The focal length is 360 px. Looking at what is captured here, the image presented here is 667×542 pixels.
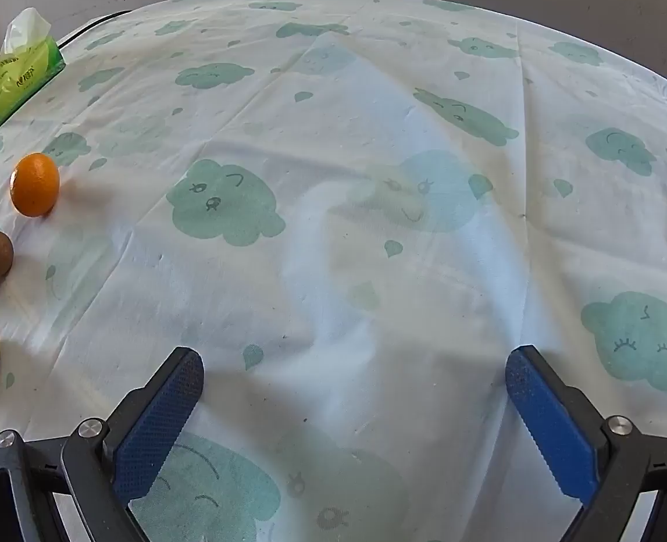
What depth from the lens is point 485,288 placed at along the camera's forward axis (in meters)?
0.12

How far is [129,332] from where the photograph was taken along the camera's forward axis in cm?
12.2

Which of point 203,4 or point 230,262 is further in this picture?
point 203,4

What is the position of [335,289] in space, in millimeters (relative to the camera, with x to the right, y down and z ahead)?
(1, 6, 126)

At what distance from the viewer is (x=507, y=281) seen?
4.72 inches

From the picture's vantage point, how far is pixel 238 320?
0.404 feet

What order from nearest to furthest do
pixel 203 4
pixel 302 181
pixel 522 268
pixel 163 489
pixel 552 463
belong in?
pixel 552 463
pixel 163 489
pixel 522 268
pixel 302 181
pixel 203 4

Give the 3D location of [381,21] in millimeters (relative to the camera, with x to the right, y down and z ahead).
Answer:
(42, -235, 277)

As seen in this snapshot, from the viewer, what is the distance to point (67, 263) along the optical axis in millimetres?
142

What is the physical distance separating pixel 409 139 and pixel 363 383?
4.67 inches

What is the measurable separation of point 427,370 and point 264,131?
146 mm

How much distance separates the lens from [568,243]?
5.26 inches

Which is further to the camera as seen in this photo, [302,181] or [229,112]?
[229,112]

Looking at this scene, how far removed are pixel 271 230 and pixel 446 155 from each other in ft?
0.28

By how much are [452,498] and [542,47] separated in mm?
369

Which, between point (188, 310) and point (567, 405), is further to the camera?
point (188, 310)

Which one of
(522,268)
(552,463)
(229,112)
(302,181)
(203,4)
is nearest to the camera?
(552,463)

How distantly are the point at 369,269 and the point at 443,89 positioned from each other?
0.15 m

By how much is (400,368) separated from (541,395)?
45 millimetres

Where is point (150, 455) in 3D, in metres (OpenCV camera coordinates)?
(-0.046, 0.047, 0.073)

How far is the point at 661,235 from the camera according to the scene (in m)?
0.13

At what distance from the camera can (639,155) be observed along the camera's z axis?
167mm

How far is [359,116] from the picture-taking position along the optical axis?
182 mm
